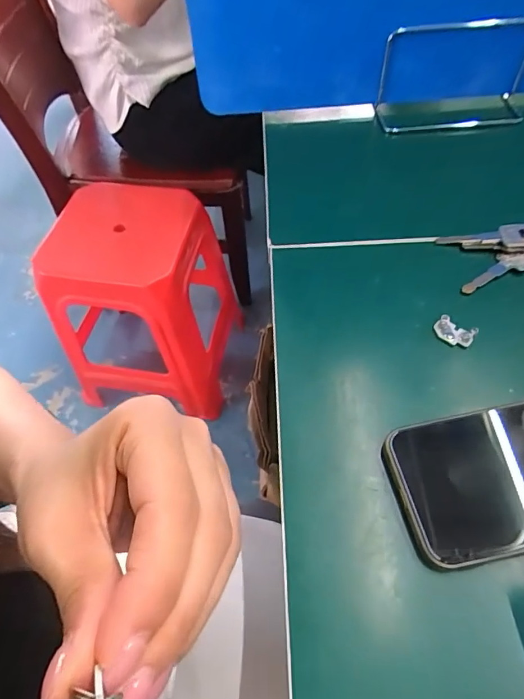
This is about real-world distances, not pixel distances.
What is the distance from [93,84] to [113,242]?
0.987 ft

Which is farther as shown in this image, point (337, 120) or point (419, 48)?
point (337, 120)

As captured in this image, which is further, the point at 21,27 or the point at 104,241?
the point at 21,27

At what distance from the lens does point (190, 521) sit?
0.12 metres

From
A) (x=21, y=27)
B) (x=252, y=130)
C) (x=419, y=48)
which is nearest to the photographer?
(x=419, y=48)

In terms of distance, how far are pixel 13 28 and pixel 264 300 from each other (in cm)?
86.8

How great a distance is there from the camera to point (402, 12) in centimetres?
46.1

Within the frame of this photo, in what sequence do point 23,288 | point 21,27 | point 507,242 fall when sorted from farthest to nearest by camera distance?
point 23,288
point 21,27
point 507,242

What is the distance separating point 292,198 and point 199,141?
1.187 feet

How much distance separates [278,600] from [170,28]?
959 mm

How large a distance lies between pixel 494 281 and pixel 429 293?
50 millimetres

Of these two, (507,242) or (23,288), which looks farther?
(23,288)

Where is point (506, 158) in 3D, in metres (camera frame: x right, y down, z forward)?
(0.287, -0.224, 0.511)

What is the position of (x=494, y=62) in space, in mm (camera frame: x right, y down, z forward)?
(239, -295, 447)

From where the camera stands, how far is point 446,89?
472mm

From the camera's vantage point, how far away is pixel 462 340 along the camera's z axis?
30.8 cm

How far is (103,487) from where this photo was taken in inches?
5.69

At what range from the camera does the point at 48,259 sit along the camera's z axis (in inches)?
31.15

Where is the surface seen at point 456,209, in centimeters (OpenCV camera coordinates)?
(26.1, -18.7, 58.2)

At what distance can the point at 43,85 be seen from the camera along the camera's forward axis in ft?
3.51

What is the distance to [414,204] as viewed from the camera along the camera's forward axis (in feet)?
1.91

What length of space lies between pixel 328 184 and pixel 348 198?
37 millimetres

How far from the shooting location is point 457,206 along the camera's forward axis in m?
0.58
